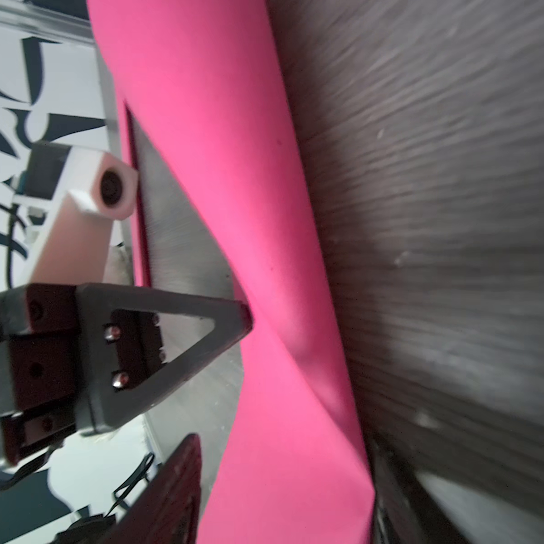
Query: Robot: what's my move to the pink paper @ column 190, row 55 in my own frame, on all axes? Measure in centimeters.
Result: 3.3 left / 10.2 up / 4.9 forward
